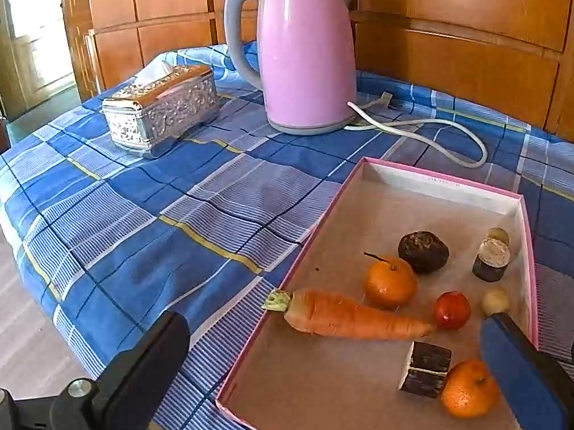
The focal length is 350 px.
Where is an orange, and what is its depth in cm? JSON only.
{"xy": [470, 392], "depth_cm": 17.6}
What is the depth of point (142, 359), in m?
0.078
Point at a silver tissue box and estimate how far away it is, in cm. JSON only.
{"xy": [145, 116], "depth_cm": 43.8}
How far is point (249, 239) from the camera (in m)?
0.326
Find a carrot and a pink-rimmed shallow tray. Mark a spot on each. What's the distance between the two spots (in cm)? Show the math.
Carrot: at (322, 313), depth ~ 21.9 cm
Pink-rimmed shallow tray: at (329, 397), depth ~ 20.7 cm
Offset across the image ~ 5.7 cm
Depth offset = 21.9 - 20.7 = 1.2 cm
Total distance = sqrt(offset across the image**2 + depth offset**2) = sqrt(5.7**2 + 1.2**2) = 5.8 cm
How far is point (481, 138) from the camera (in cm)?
49.7
